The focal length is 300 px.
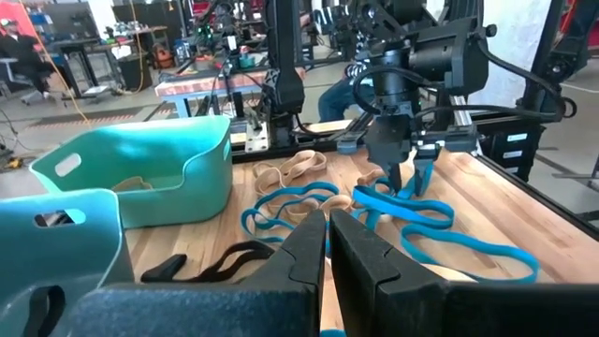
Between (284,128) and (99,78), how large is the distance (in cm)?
536.9

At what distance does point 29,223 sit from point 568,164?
2.837 meters

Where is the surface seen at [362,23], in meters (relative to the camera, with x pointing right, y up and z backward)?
(0.073, 0.176, -0.361)

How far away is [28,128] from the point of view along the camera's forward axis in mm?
3807

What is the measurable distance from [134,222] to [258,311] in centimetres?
49.6

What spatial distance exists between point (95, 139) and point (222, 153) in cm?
27.1

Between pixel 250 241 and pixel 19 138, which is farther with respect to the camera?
pixel 19 138

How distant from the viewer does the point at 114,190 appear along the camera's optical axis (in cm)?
56.2

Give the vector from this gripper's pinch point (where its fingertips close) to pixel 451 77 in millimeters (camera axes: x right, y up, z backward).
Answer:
(142, 114, -197)

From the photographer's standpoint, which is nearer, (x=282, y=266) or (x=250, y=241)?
(x=282, y=266)

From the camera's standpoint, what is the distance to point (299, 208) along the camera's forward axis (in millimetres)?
471

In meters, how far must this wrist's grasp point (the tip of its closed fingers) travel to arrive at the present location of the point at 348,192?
0.407

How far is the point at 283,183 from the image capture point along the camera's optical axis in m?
0.531

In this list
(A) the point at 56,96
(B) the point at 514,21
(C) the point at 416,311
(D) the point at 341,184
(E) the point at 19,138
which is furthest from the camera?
(A) the point at 56,96

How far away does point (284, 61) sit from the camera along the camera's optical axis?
561mm

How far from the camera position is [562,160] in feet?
7.119

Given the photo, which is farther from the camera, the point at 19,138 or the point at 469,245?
the point at 19,138

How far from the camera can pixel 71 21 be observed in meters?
4.310

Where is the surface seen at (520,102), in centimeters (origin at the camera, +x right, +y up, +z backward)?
(52.6, 16.5, -71.9)

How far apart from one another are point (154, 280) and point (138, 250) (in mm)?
92

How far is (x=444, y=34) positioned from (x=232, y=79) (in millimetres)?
1384

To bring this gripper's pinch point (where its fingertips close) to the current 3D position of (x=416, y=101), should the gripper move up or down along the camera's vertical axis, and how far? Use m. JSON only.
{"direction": "up", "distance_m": 0.105}

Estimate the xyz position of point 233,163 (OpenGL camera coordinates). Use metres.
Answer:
(-0.145, 0.017, -0.646)

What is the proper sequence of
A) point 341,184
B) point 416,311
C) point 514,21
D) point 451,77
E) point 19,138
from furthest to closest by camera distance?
point 19,138 > point 514,21 > point 341,184 > point 451,77 > point 416,311

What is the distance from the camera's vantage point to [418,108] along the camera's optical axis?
379 mm

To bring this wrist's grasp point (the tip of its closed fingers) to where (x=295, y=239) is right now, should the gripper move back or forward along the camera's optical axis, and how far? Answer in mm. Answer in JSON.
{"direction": "back", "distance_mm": 31}

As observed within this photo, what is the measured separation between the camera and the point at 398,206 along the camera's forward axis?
0.425 metres
